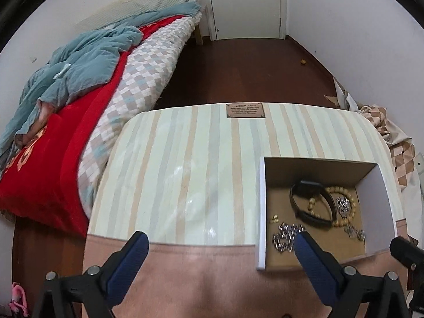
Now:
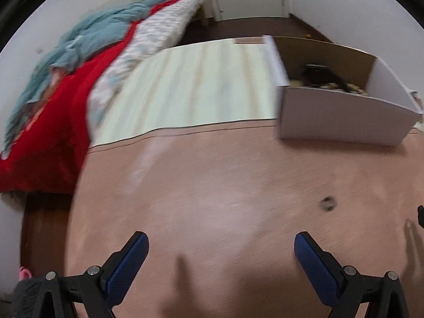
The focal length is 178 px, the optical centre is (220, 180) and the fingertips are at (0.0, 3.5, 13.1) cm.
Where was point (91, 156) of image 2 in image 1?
[89, 244]
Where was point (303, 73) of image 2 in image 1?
[291, 188]
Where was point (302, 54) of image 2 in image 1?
[294, 167]
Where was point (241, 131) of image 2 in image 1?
[225, 257]
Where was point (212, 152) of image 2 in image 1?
[198, 277]
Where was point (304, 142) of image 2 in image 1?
[280, 273]
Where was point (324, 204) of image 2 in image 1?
out of view
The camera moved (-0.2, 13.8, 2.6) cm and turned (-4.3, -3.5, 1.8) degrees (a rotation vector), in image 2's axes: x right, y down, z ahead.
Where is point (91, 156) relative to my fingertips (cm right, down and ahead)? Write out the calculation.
In image 1: (89, 244)
Lens distortion: too large to triangulate
Estimated depth: about 22.9 cm
Right of the camera: about -20.8 cm
Down from the camera: about -3.9 cm
From the fingertips = (right, down, depth) - fingertips = (-20.8, -3.9, 22.9) - (0.0, 3.5, 13.1) = (-20.8, -7.4, 9.8) cm
Between the fingers? no
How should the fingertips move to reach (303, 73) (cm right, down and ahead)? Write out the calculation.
In image 1: (291, 188)
Lens distortion: too large to triangulate
Estimated depth: about 19.4 cm
Right of the camera: about 11.4 cm
Down from the camera: about -14.8 cm
From the fingertips = (right, down, depth) - fingertips = (11.4, -14.8, 19.4) - (0.0, 3.5, 13.1) = (11.4, -18.3, 6.3) cm
Between the fingers? no
